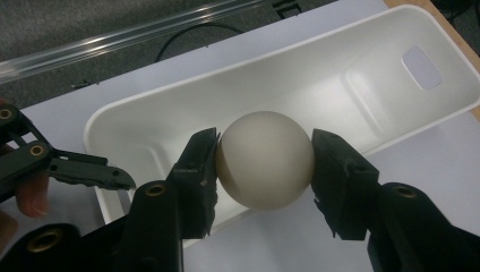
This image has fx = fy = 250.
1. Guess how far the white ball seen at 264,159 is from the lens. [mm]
86mm
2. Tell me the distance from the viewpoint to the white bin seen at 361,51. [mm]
247mm
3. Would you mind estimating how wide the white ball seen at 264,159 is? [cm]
3.7cm
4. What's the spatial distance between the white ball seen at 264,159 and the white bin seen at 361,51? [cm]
21.9cm
